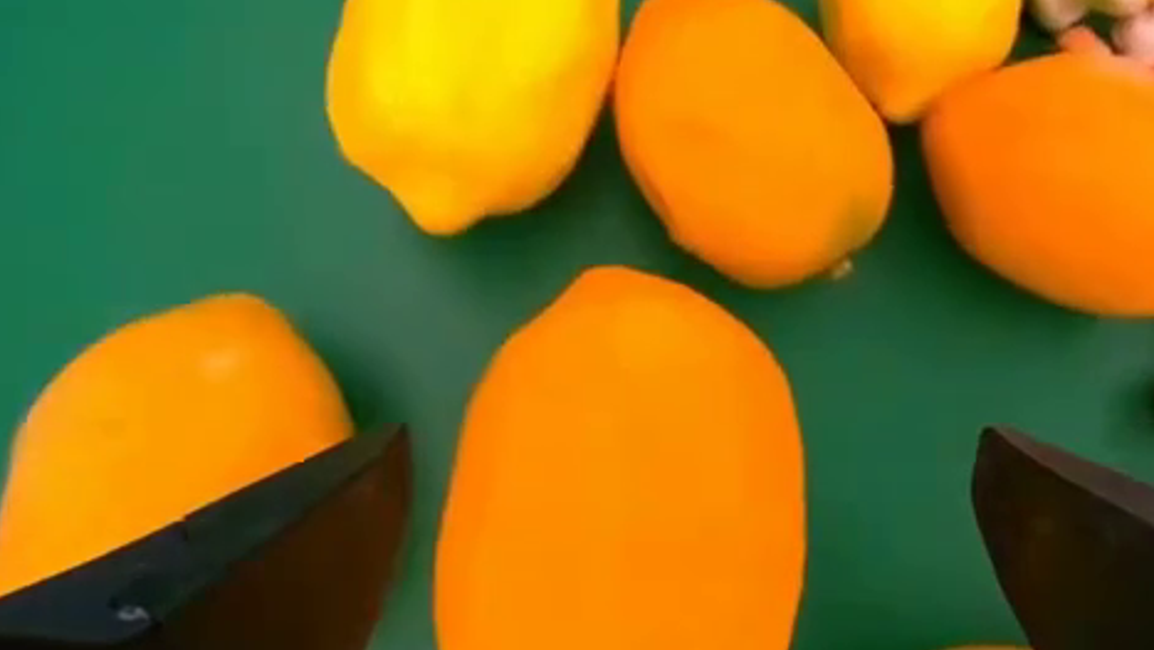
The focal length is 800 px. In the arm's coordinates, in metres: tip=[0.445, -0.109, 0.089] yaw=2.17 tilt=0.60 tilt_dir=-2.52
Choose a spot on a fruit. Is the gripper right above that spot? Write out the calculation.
Fruit: at (623, 535)
Where the gripper would land: (689, 474)
Error right in the image ≈ -0.011 m
Error up in the image ≈ -0.009 m
Image right, in the arm's axes = (cos(yaw), sin(yaw)) = (cos(2.17), sin(2.17)) = (-0.564, 0.826)
Image up, in the arm's axes = (-sin(yaw), cos(yaw)) = (-0.826, -0.564)
Move = error right × image right + error up × image up = -0.011 × (-0.564, 0.826) + (-0.009) × (-0.826, -0.564) = (0.014, -0.004) m
New position = tip + move = (0.445, -0.109) + (0.014, -0.004) = (0.459, -0.113) m
Length of the move = √(0.014² + (-0.004)²) = 0.015 m
Lined up (within 0.02 m)? 0.015 < 0.02, so yes
